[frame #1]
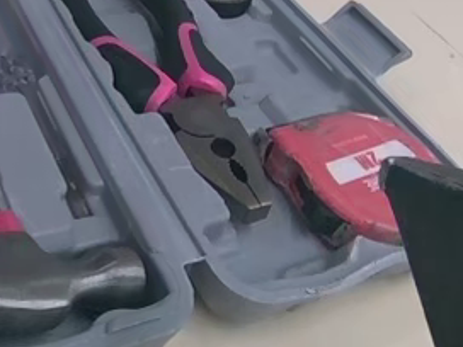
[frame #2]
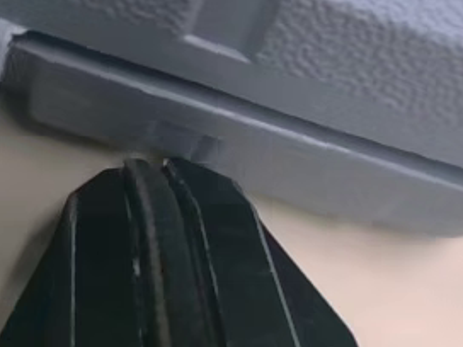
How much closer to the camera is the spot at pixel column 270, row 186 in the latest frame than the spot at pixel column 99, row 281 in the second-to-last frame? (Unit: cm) 8.3
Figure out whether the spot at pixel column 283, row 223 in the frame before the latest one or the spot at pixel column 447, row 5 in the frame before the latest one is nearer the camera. spot at pixel column 283, row 223 in the frame before the latest one
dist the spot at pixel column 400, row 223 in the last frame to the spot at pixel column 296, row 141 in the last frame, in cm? 2.7
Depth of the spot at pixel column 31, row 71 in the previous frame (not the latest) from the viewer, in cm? 23.8
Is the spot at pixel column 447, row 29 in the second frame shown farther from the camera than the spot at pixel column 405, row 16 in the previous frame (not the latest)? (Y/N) N
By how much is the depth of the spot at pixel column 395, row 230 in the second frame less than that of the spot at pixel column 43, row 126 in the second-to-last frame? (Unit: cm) 11.0
